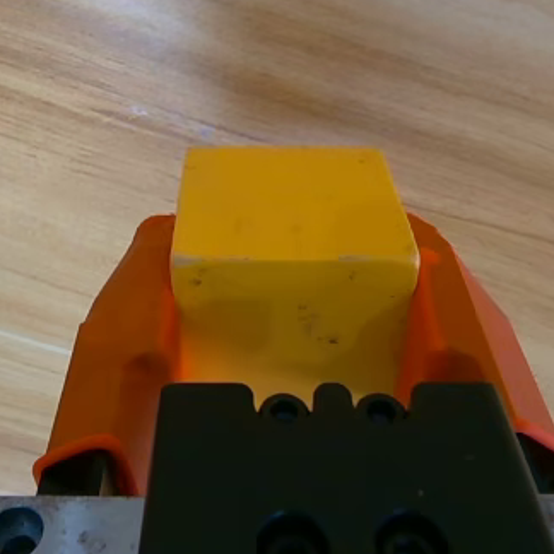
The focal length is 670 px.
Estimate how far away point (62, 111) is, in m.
0.194
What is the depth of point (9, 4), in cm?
17.8
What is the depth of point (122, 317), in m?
0.109
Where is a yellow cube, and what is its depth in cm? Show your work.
Location: (296, 259)
Opposite edges: (171, 274), (416, 274)
Size in the image = 416 - 171 = 245 px
Actual size: about 4.1 cm
Distance = focal length * actual size / size in the image = 670 * 4.1 / 245 = 11.2 cm
